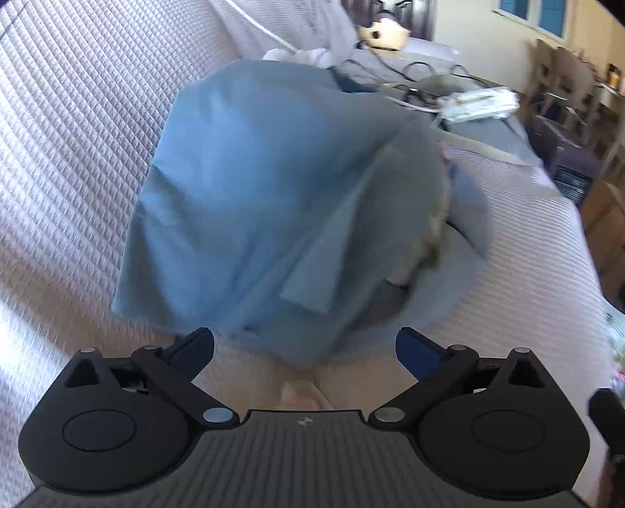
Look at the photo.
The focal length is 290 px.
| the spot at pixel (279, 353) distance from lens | 241 mm |
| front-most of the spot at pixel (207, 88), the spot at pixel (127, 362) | the spot at pixel (127, 362) |
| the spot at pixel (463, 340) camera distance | 263 mm |
